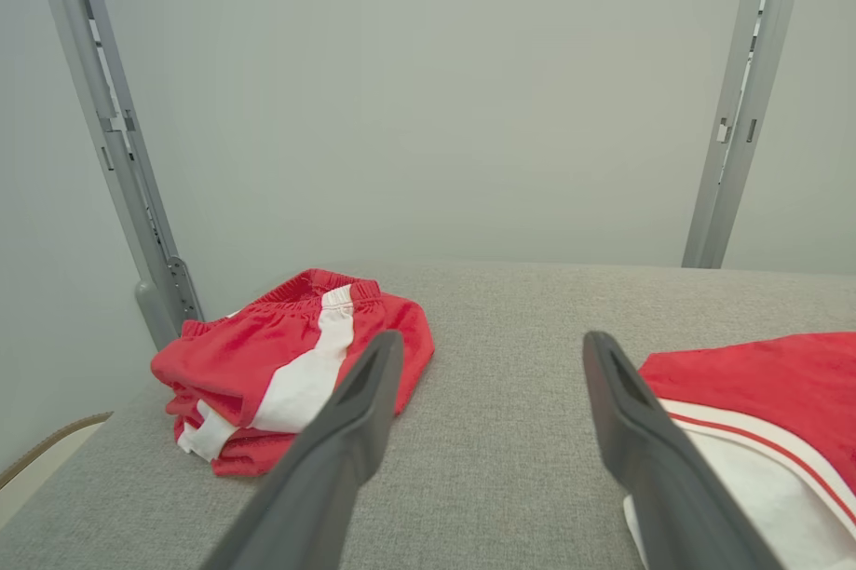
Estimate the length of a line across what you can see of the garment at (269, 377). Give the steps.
Real span: about 18.2 cm
Endpoints: (177, 417), (423, 312)
Apparent span = sqrt((423 - 177)^2 + (417 - 312)^2) = 267 px
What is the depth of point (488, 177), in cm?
76.3
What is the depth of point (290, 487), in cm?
6.7
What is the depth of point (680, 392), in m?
0.266
